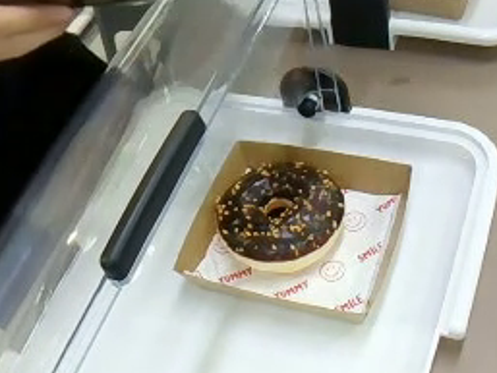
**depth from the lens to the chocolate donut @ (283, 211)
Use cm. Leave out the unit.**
49.6

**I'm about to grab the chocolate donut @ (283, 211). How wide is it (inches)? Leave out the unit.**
3.5

